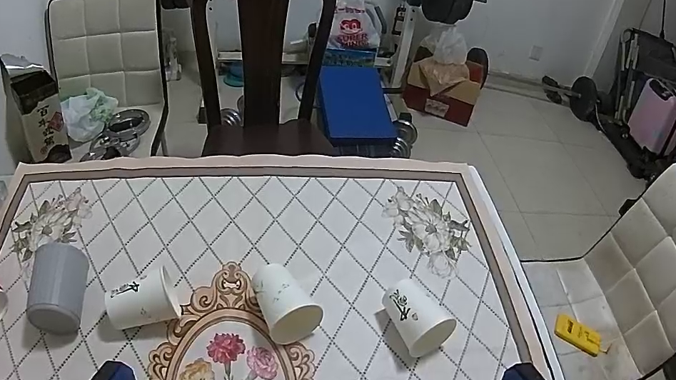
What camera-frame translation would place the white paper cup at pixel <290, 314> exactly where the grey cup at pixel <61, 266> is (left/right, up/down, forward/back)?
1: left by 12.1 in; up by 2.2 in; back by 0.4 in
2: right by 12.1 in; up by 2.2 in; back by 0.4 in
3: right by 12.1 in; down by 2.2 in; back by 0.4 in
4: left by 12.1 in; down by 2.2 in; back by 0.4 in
1
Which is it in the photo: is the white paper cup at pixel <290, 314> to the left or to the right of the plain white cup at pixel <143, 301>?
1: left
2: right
2
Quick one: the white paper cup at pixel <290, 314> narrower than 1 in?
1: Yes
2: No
2
